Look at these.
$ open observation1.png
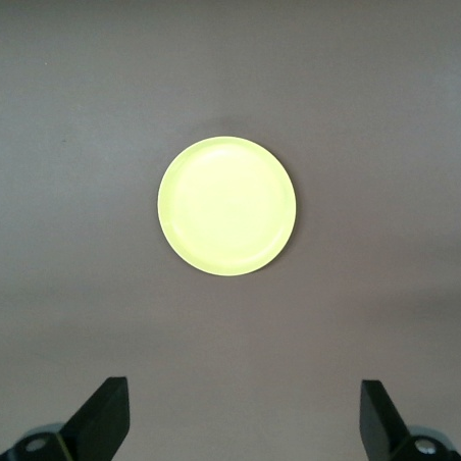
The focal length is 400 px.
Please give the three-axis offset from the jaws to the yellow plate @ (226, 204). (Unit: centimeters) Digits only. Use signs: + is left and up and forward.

[5.1, 7.3, 38.8]

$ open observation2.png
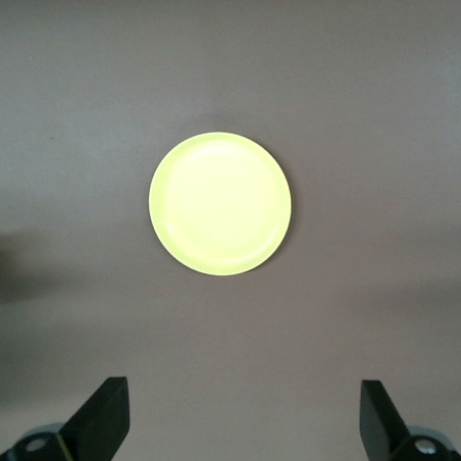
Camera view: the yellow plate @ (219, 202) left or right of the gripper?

left

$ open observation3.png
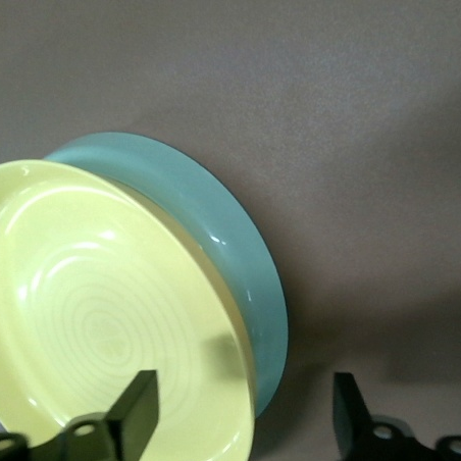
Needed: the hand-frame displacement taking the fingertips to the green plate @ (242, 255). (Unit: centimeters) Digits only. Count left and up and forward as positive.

[0.3, 5.5, 1.2]

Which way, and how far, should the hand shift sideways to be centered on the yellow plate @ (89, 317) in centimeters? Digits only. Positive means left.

8.6

